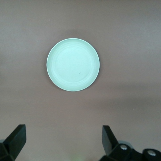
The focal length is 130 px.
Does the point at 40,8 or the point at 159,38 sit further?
the point at 159,38

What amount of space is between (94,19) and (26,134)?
2.026 ft

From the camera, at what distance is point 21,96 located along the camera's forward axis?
0.591 meters

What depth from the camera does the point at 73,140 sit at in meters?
0.638

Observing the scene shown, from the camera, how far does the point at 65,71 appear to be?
0.573 meters

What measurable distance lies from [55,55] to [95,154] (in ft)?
1.725

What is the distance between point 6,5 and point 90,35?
1.214ft

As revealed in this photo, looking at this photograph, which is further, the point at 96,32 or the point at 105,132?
the point at 96,32

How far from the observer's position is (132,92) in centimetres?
60.6

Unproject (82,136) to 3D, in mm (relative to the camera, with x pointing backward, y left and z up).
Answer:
(-636, -10, -276)

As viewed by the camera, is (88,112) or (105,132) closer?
(105,132)

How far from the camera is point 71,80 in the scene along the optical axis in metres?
0.580

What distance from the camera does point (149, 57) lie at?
0.581 meters

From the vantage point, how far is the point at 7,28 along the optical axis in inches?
21.21

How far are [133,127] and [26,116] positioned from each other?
1.691ft

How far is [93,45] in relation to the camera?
22.20 inches

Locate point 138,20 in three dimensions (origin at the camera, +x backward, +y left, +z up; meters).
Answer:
(-0.553, -0.242, 0.251)

